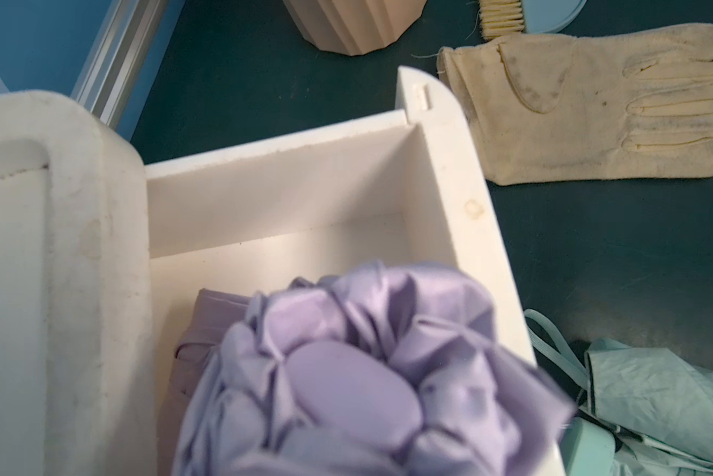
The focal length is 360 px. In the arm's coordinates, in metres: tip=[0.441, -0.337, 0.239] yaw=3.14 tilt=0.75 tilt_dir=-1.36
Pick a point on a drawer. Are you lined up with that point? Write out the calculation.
Drawer: at (476, 225)
Spot straight below the gripper: (376, 395)
Error right in the picture: about 0.044 m
Error up in the picture: about 0.061 m
Picture right, in the arm's axes = (cos(yaw), sin(yaw)) = (cos(3.14), sin(3.14)) = (-1.000, 0.002)
Picture up, in the arm's axes = (-sin(yaw), cos(yaw)) = (-0.002, -1.000)
Move = error right * picture right + error up * picture up = 0.044 * (-1.000, 0.002) + 0.061 * (-0.002, -1.000) = (-0.044, -0.061) m
New position = tip + move = (0.441, -0.337) + (-0.044, -0.061) = (0.397, -0.398) m
Length of the move = sqrt((-0.044)^2 + (-0.061)^2) = 0.075 m
Lined up (within 0.02 m)? 0.075 >= 0.02, so no
